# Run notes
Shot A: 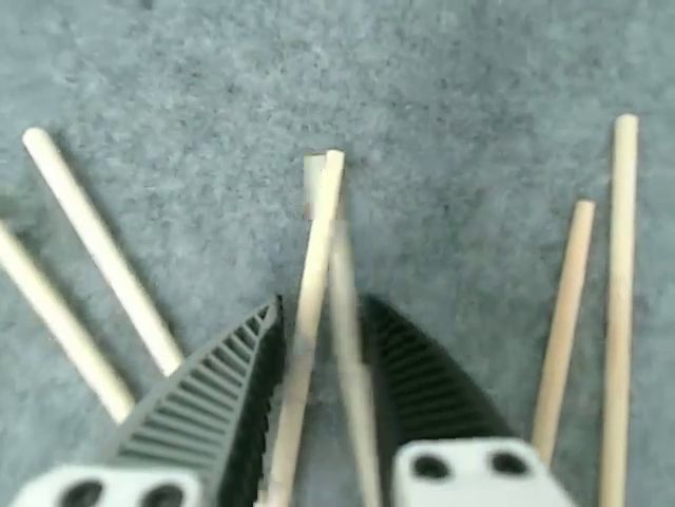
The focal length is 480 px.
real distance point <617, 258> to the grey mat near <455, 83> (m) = 0.07
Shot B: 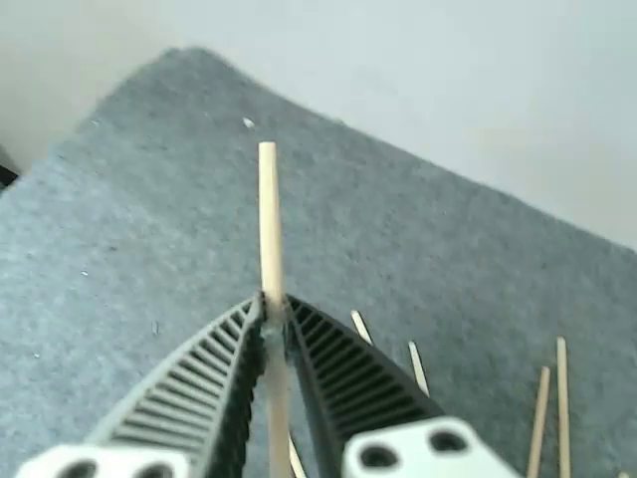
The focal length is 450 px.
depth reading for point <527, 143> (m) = 0.38
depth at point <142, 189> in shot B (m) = 0.39
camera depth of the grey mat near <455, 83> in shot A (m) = 0.13
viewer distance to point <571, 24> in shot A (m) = 0.14
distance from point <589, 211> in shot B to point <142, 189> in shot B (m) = 0.39
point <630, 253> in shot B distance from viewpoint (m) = 0.38
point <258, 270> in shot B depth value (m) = 0.36
